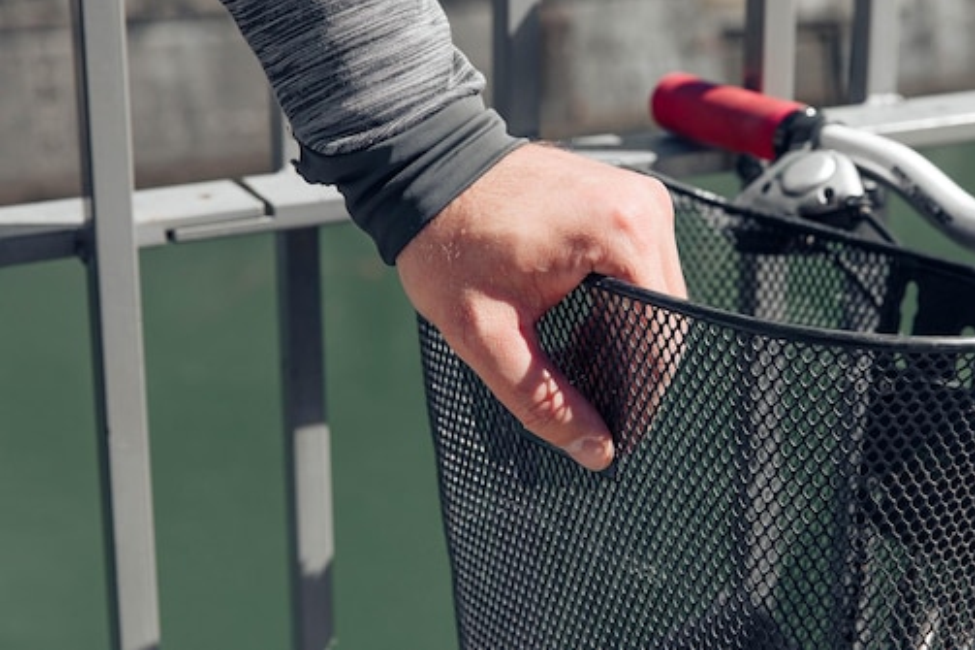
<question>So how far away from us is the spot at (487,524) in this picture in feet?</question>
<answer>4.5 ft.</answer>
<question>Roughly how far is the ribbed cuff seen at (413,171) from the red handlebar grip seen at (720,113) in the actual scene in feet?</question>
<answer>1.3 ft.</answer>
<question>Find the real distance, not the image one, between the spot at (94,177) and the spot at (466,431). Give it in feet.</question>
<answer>1.0 ft.</answer>
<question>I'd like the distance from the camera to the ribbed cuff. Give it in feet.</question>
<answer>4.1 ft.</answer>
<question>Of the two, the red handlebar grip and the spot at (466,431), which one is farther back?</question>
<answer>The red handlebar grip.</answer>
